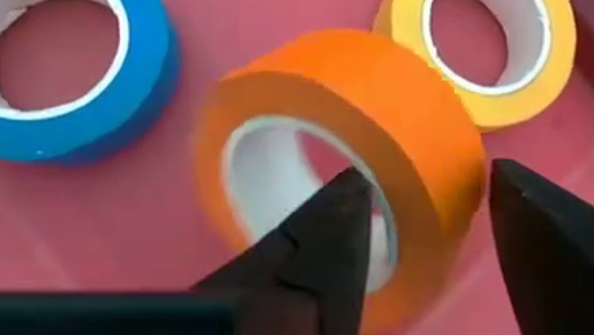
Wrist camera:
If a function returns true when its first argument is farther from the camera, does `check(the orange tape roll at (343,130), the yellow roll at (483,22))` return true?
no
Shifting the blue roll at (28,36) which way, right or left in the camera view, would widen the horizontal gap between it and the yellow roll at (483,22)?
left
If this image were projected onto a see-through screen, is the blue roll at (28,36) on the left or right for viewers behind the screen?
right
In a depth image where larger numbers mean farther from the camera, which would have the smaller value, the yellow roll at (483,22) or the orange tape roll at (343,130)?
the orange tape roll
If the photo is rotated 180 degrees, on which side of the orange tape roll at (343,130) does the yellow roll at (483,22) appear, left or right?
left
If the photo is cropped starting at the upper edge, would the yellow roll at (483,22) be removed before the orange tape roll at (343,130)?
yes
